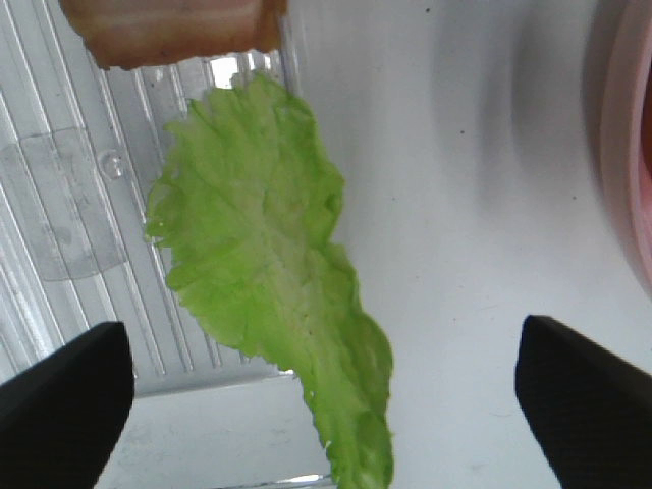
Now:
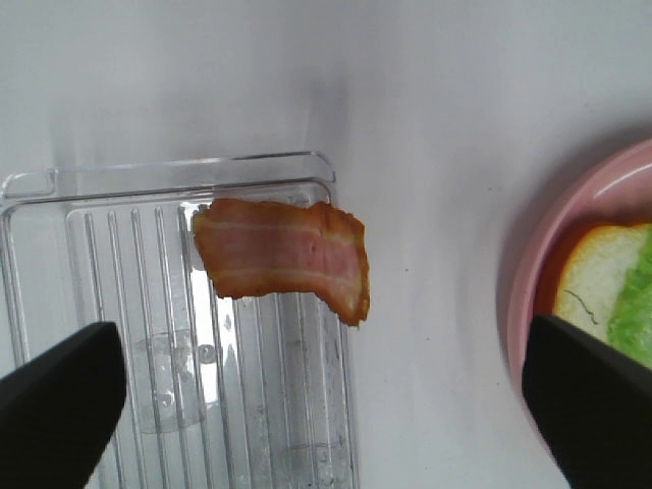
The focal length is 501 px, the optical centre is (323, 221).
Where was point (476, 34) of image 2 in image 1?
out of view
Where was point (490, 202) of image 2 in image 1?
out of view
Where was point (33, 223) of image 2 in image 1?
out of view
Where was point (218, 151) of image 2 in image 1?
out of view
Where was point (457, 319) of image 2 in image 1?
[515, 94]
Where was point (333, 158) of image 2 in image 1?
out of view
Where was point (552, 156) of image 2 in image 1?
out of view
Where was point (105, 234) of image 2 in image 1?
out of view
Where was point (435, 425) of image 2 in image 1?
[471, 260]
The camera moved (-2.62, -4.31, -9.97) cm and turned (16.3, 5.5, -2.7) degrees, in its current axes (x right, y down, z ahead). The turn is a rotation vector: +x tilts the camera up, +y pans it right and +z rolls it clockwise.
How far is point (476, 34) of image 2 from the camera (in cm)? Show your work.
Same point in image 1: out of view, so can't triangulate
Depth by eye ≈ 26.3 cm
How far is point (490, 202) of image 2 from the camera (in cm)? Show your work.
Same point in image 1: out of view, so can't triangulate
Depth by eye ≈ 26.9 cm
